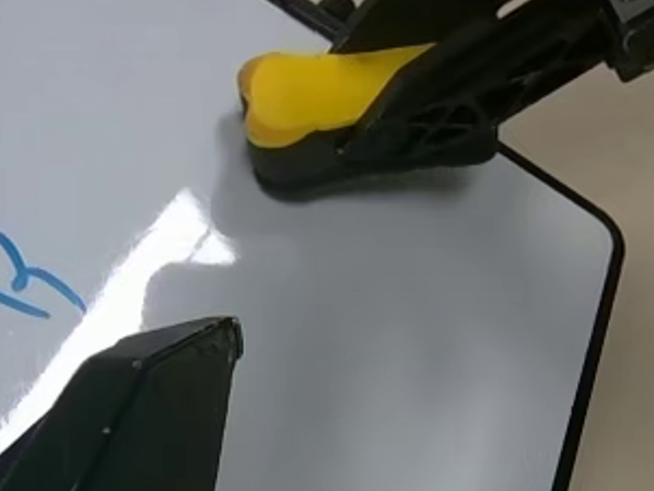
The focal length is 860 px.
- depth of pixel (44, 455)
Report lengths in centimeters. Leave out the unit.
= 6.9
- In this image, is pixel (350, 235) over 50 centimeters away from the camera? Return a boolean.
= false
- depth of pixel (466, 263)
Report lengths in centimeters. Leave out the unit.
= 24.6
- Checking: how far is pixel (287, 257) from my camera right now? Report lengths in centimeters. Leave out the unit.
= 22.8
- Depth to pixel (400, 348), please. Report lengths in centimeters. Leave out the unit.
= 22.5
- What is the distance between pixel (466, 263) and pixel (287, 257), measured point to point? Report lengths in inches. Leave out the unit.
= 2.1
